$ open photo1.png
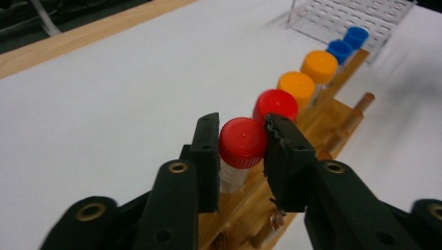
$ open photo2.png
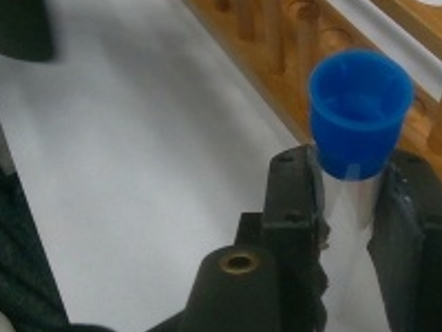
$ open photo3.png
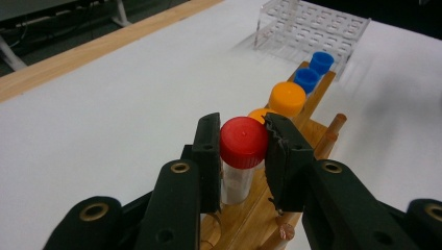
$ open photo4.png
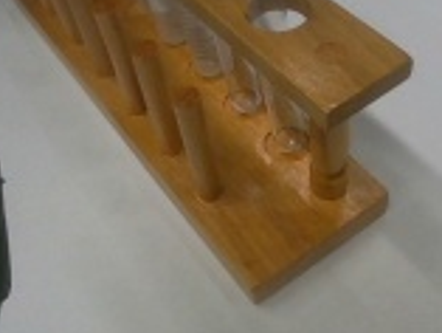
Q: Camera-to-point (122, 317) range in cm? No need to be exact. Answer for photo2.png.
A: about 21 centimetres
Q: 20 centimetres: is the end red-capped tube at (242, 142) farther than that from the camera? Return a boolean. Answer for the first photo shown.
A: false
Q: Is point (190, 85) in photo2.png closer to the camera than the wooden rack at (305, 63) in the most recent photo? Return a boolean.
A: false
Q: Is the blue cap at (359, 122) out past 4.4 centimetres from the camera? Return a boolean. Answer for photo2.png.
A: true
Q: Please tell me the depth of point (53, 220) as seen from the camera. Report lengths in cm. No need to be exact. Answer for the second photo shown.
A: about 24 centimetres
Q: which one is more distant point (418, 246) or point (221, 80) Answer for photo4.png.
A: point (221, 80)
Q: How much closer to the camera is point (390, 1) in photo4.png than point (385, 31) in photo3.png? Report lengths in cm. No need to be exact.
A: 15 centimetres
